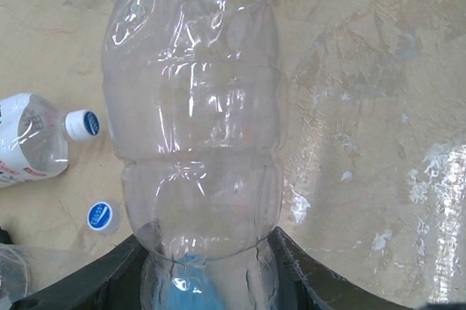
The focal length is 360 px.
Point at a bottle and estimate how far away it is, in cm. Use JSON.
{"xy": [6, 142], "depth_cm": 33.5}
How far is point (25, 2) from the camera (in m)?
0.526
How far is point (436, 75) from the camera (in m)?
0.307
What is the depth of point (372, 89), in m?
0.320
